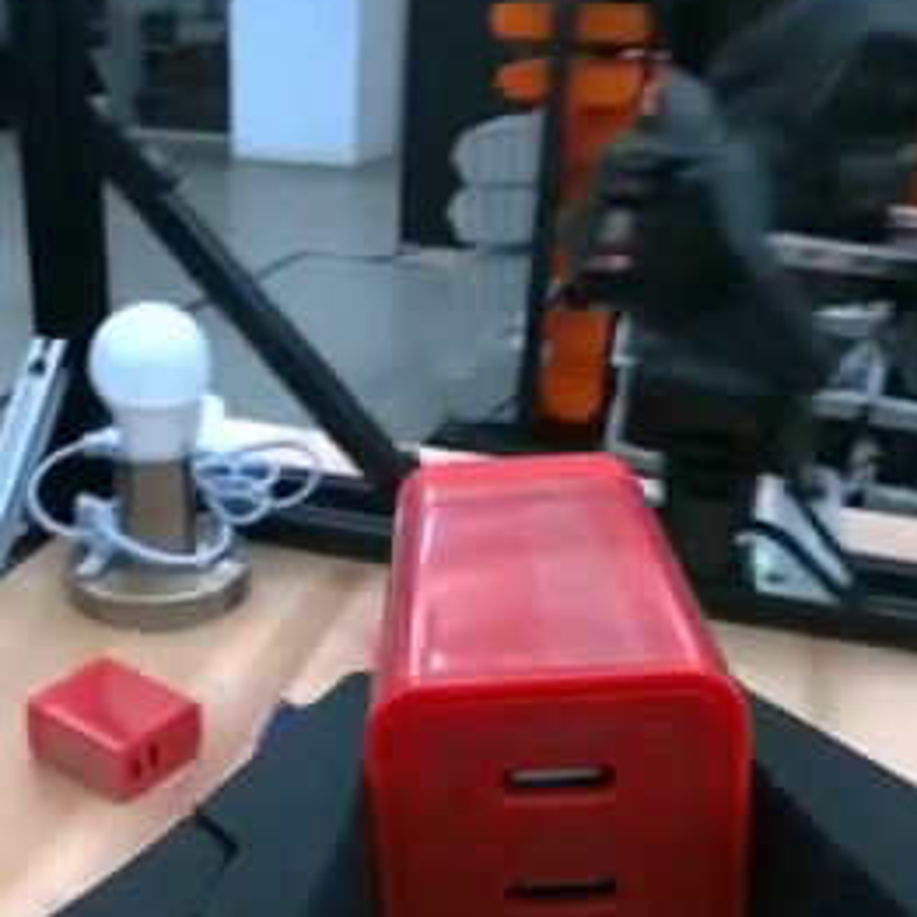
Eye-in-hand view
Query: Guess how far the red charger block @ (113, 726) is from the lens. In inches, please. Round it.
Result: 18 in.
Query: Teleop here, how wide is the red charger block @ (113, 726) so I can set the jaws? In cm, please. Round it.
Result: 6 cm.
